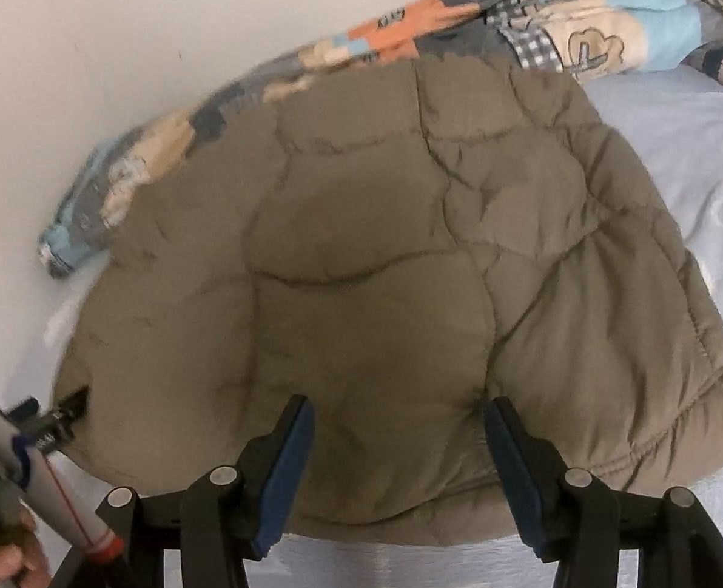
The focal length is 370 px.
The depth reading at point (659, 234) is thirteen centimetres.
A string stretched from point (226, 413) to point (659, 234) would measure twenty-two centimetres.
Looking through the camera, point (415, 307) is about fifteen centimetres away.
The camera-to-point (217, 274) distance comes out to nineteen centimetres.
